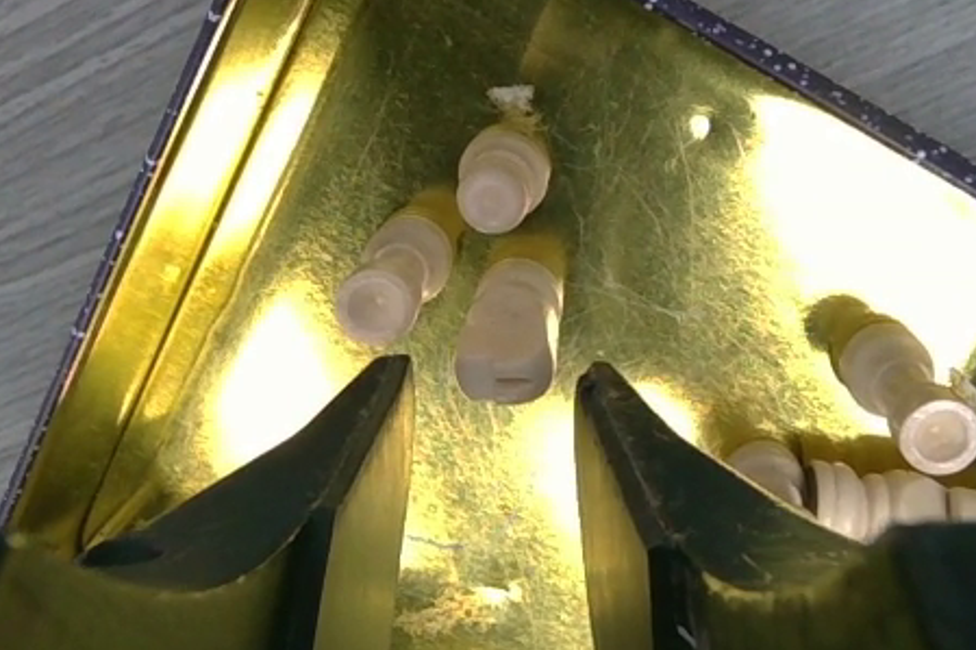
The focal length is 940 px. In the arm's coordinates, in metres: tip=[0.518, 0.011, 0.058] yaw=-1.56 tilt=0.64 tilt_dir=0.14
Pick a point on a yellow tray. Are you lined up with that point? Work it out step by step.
Yellow tray: pixel (757, 205)
Going straight down, the gripper lands at: (486, 379)
Offset right in the image ≈ 0.046 m
Offset up in the image ≈ 0.023 m
Image right, in the arm's axes = (cos(yaw), sin(yaw)) = (cos(-1.56), sin(-1.56)) = (0.011, -1.000)
Image up, in the arm's axes = (-sin(yaw), cos(yaw)) = (1.000, 0.011)
Move = offset right × image right + offset up × image up = 0.046 × (0.011, -1.000) + 0.023 × (1.000, 0.011) = (0.024, -0.046) m
Target = tip + move = (0.518, 0.011) + (0.024, -0.046) = (0.542, -0.035) m
Length of the move = √(0.024² + (-0.046)²) = 0.052 m
Lined up (within 0.02 m)? 0.052 ≥ 0.02, so no
